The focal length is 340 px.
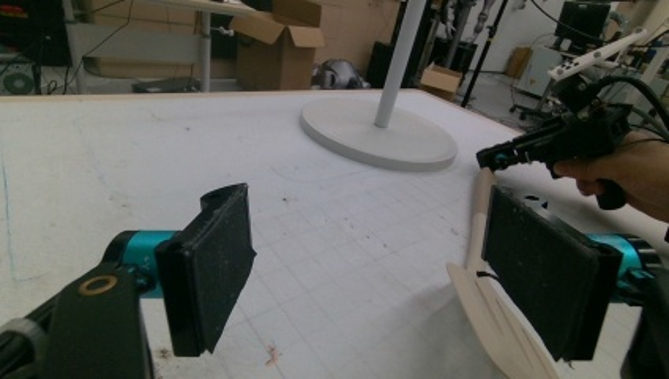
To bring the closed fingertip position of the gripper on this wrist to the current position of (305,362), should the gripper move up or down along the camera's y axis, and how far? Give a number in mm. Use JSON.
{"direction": "down", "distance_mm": 78}

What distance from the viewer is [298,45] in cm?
209.1

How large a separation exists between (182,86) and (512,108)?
3105 millimetres

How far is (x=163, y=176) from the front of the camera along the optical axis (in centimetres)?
27.6

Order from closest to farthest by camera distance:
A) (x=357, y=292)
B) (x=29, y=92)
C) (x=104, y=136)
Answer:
(x=357, y=292), (x=104, y=136), (x=29, y=92)

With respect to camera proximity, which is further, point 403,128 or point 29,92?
point 29,92

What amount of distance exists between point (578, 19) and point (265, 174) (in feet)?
12.486

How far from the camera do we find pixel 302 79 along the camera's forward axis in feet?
7.657

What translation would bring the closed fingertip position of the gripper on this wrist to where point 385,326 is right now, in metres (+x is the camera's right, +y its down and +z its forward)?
(0.019, 0.072, 0.082)

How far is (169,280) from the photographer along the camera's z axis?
0.067 meters

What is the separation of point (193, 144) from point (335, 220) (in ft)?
0.544

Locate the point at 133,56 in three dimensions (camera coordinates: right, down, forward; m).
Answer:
(-0.993, -0.655, 1.685)

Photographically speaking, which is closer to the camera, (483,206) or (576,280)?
(576,280)

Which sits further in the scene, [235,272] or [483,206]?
[483,206]

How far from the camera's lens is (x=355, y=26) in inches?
117.40

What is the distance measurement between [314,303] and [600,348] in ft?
0.593

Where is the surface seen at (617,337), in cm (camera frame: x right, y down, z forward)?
(18.7, 9.8, 22.3)

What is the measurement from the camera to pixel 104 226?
21.6 centimetres

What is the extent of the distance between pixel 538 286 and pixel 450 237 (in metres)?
0.211

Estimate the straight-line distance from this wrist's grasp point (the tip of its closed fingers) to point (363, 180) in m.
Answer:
0.226

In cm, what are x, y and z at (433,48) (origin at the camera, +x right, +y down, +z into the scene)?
(105.0, -146.7, 357.3)

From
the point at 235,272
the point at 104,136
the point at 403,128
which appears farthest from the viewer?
the point at 403,128

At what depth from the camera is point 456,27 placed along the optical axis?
3340 millimetres

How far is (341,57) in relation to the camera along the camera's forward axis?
3.069m

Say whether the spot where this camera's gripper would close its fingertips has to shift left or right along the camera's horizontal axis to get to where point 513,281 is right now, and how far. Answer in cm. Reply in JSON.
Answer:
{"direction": "right", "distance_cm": 3.6}

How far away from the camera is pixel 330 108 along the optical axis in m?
0.477

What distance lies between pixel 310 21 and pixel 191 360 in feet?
7.797
